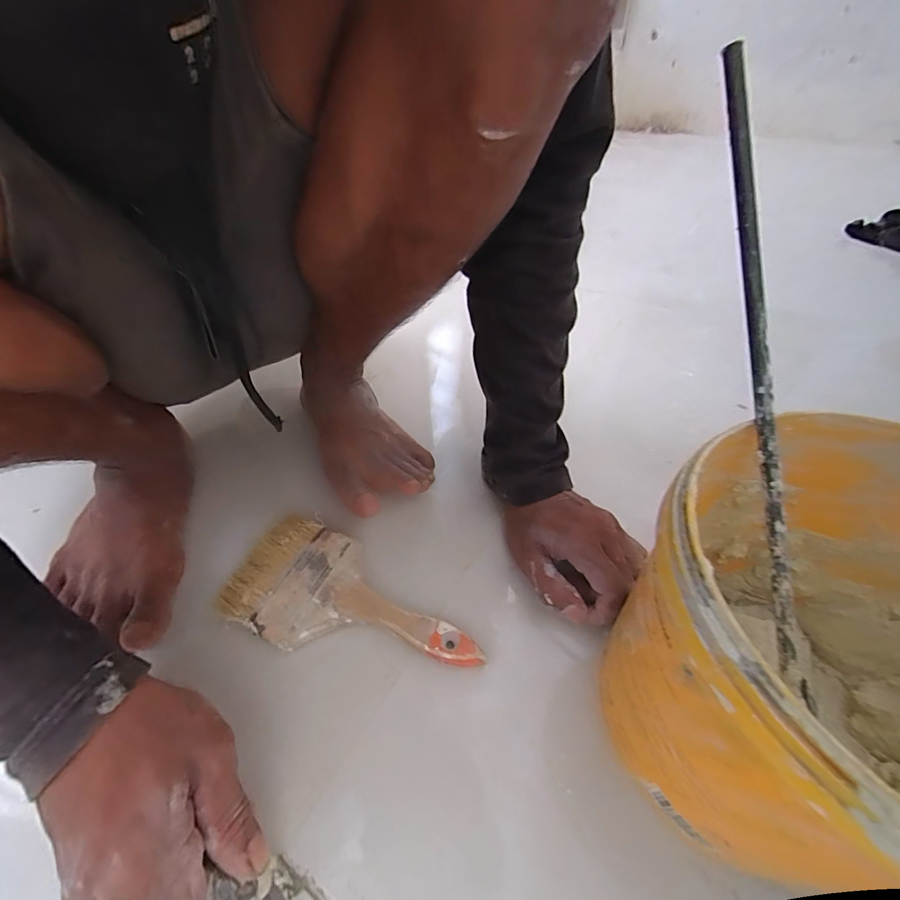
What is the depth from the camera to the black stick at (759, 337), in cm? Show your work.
Edges: (725, 46), (797, 690)
True size across the view ≈ 32.0 cm
Size in the image = √((797 − 725)² + (690 − 46)²) = 648 px
Focal length ≈ 410 px
Depth = focal length × true size ÷ size in the image = 410 × 32.0 ÷ 648 = 20.2 cm
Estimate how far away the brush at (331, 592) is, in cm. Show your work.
Edges: (260, 537), (482, 665)
True size across the view ≈ 20.2 cm
Size in the image = √((482 − 260)² + (665 − 537)²) = 256 px
Depth = focal length × true size ÷ size in the image = 410 × 20.2 ÷ 256 = 32.4 cm
